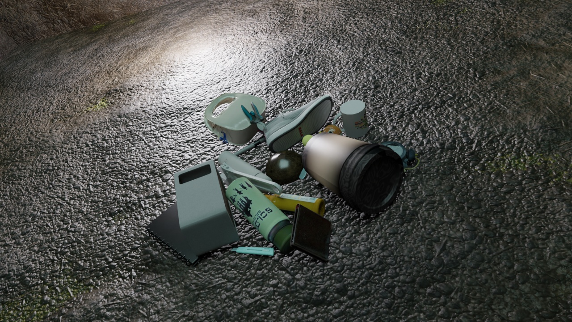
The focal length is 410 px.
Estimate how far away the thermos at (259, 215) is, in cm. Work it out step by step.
Edge pixels: (229, 186), (292, 249)
Real span across the view ≈ 22.5 cm
Span in pixels = √((292 − 229)² + (249 − 186)²) = 89 px
Depth = focal length × real span / span in pixels = 410 × 22.5 / 89 = 103.7 cm
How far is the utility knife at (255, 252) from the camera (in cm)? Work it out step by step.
Edge pixels: (231, 250), (274, 251)
Real span across the view ≈ 10.6 cm
Span in pixels = √((274 − 231)² + (251 − 250)²) = 43 px
Depth = focal length × real span / span in pixels = 410 × 10.6 / 43 = 101.1 cm
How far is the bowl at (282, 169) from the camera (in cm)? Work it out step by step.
Edge pixels: (265, 167), (303, 167)
Real span across the view ≈ 11.0 cm
Span in pixels = 303 − 265 = 38 px
Depth = focal length × real span / span in pixels = 410 × 11.0 / 38 = 118.7 cm
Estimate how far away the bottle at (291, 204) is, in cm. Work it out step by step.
Edge pixels: (266, 197), (325, 205)
Real span across the view ≈ 15.6 cm
Span in pixels = √((325 − 266)² + (205 − 197)²) = 60 px
Depth = focal length × real span / span in pixels = 410 × 15.6 / 60 = 106.6 cm
